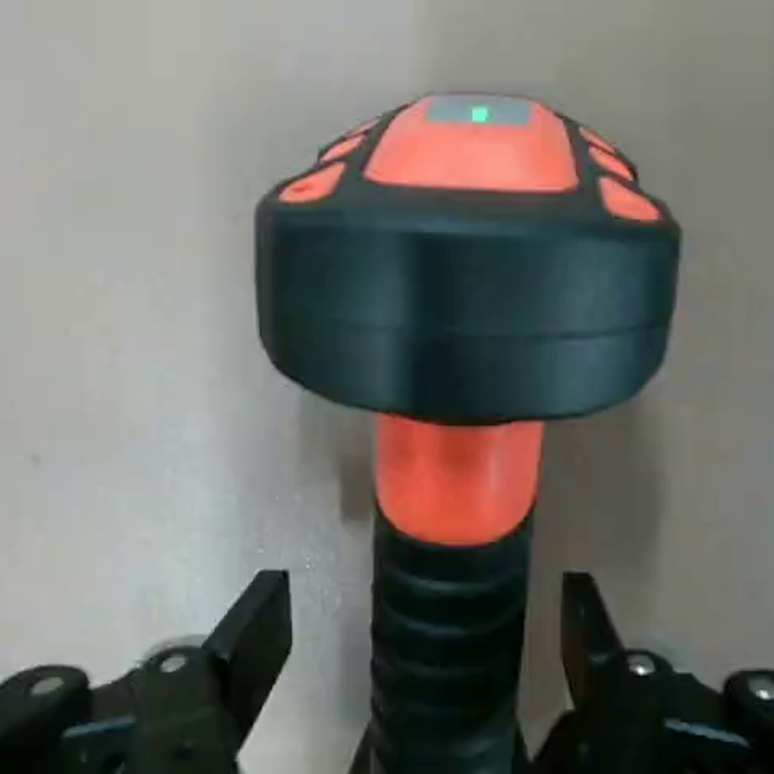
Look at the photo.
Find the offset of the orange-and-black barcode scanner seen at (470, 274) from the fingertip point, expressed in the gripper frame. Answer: Move 1.0 centimetres to the right, 7.6 centimetres up and 6.1 centimetres back.
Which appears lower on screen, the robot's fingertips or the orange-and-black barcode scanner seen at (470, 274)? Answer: The robot's fingertips are lower in the photo.
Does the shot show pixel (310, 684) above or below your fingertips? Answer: Pixel (310, 684) appears below the fingertips in the shot.
